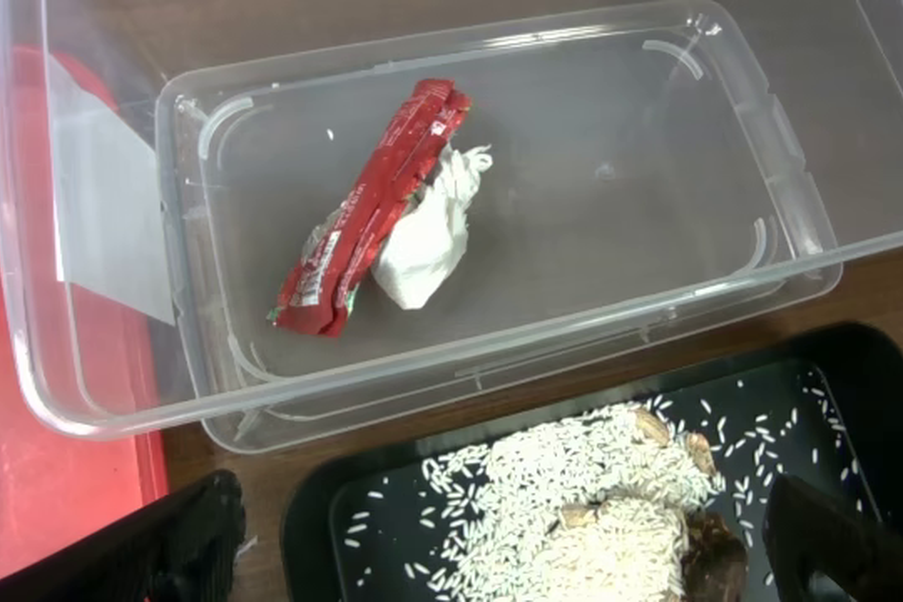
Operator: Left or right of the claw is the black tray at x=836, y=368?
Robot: Right
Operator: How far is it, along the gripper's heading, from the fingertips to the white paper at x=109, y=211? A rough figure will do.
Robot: 108 mm
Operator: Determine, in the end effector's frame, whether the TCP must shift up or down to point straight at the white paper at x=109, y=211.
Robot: Up
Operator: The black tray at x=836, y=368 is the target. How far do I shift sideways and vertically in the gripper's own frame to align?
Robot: Right: 161 mm and down: 69 mm
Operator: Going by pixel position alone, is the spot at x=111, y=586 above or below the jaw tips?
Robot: Below
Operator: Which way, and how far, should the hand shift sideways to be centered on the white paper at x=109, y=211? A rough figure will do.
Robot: Left: 136 mm
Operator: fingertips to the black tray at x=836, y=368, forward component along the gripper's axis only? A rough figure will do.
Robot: 154 mm
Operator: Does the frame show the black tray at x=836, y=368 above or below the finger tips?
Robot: Above
